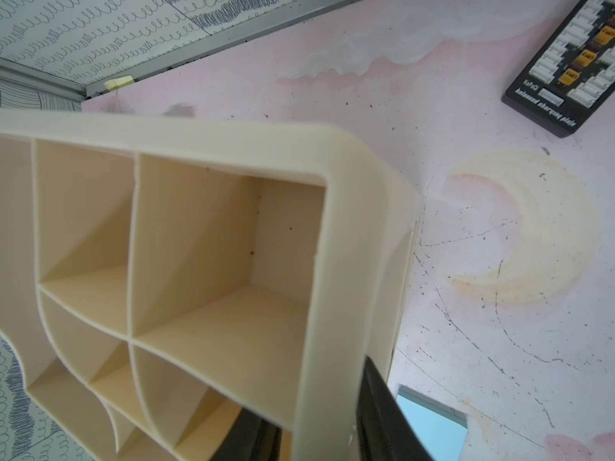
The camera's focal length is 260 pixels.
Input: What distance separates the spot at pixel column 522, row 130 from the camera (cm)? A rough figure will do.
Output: 25cm
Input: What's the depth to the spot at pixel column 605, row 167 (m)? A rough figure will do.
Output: 0.23m
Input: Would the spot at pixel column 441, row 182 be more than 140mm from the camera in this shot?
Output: Yes
